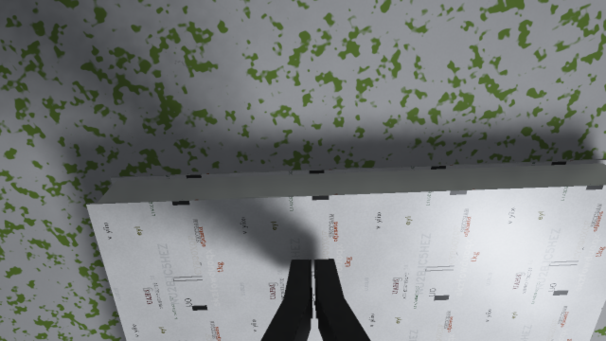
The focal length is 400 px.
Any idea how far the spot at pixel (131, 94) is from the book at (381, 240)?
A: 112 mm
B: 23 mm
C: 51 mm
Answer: A
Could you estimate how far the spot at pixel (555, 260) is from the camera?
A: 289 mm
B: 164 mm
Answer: B
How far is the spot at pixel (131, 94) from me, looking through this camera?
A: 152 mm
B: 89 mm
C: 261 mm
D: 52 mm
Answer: A
